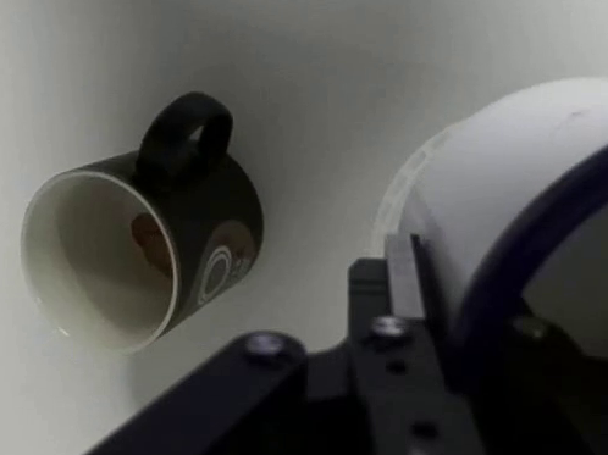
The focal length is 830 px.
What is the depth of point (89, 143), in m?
0.484
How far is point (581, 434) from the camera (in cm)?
9.8
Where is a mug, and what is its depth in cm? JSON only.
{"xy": [141, 240], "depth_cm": 47.1}
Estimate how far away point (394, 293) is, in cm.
14.8
